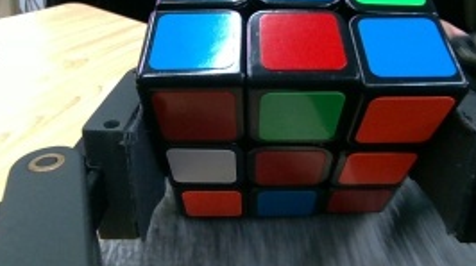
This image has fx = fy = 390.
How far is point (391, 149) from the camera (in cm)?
8.8
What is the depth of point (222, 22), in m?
0.08
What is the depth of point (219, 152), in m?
0.09
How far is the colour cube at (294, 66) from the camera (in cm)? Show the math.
Physical span ≈ 6.3 cm
Endpoints: (138, 66), (459, 66)
Span in pixels = 459 − 138 = 321 px
Distance from the camera = focal length × physical span ÷ span in pixels = 390 × 6.3 ÷ 321 = 7.7 cm
